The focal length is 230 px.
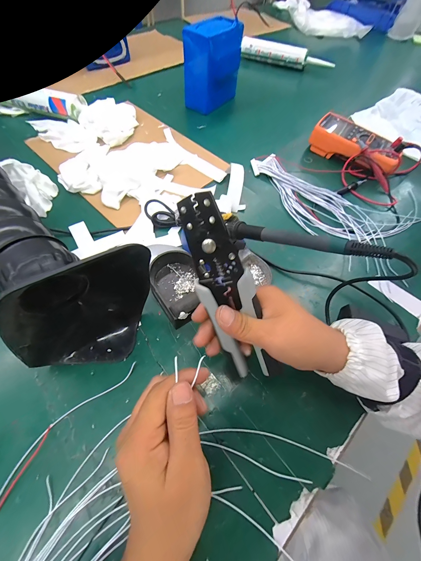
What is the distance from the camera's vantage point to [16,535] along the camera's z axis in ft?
0.684

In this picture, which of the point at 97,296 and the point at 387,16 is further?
the point at 387,16

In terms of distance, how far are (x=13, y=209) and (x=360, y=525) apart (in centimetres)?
62.3

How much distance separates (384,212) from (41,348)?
1.915 feet

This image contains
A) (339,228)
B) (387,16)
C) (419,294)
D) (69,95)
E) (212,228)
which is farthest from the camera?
(387,16)

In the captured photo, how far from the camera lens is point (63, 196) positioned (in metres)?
0.423

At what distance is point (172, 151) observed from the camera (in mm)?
487

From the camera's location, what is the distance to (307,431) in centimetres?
25.7

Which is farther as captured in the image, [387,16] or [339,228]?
[387,16]

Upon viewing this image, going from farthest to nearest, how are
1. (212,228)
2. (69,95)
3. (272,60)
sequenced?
(272,60), (69,95), (212,228)

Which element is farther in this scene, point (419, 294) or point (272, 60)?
point (272, 60)

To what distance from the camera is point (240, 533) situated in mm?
214

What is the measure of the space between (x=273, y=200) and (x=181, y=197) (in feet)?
0.575

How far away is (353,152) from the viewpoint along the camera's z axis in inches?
18.49

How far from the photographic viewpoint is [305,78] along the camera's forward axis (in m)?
0.721

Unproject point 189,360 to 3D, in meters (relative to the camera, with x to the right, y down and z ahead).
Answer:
(-0.027, 0.101, 0.293)

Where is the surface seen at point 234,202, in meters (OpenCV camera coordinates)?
(0.044, -0.142, 0.420)

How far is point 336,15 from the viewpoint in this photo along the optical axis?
87.3 cm

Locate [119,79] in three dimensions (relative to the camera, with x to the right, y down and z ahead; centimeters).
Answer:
(-24.7, -54.1, 62.2)

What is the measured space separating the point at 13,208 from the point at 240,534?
0.417 metres

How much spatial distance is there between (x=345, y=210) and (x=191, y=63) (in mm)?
465

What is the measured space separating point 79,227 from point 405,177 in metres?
0.671

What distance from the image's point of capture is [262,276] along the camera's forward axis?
0.347m
